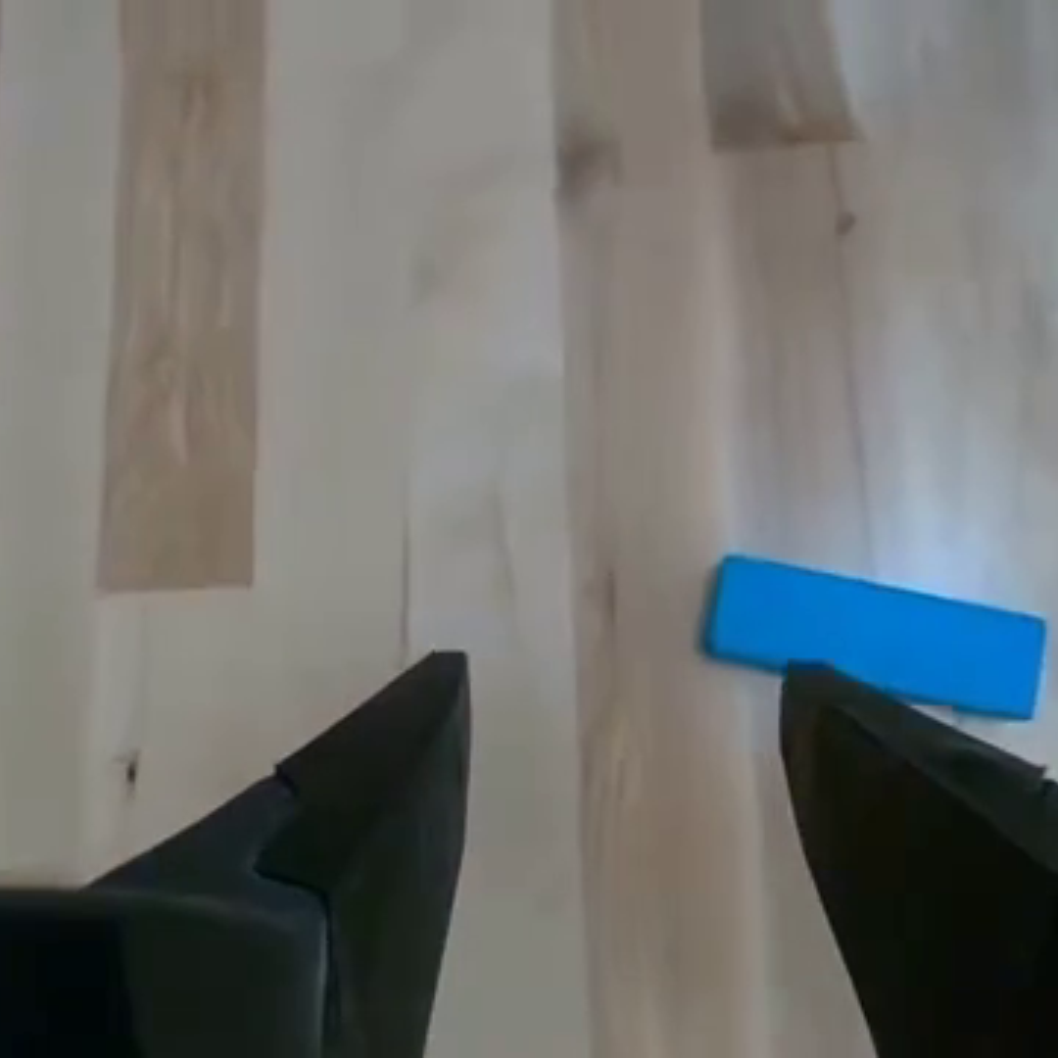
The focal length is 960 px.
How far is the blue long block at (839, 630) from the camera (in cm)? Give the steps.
Actual size: about 7.7 cm
Opposite edges: (707, 603), (1044, 673)
Size in the image = sqrt((1044 - 707)^2 + (673 - 603)^2) = 344 px
Depth = focal length * actual size / size in the image = 960 * 7.7 / 344 = 21.5 cm
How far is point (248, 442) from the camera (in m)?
0.268
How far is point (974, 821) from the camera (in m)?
0.068
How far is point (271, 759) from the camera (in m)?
0.251
